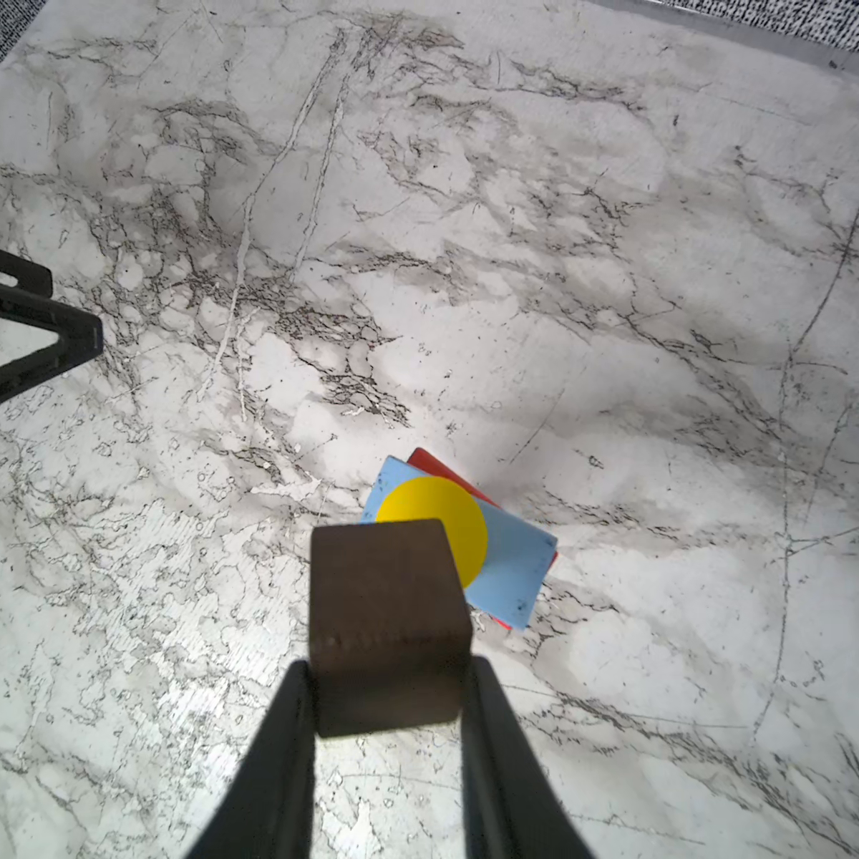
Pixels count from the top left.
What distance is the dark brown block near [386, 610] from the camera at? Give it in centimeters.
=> Roughly 9.0 cm
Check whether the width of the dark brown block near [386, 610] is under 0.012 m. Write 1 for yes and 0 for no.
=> 0
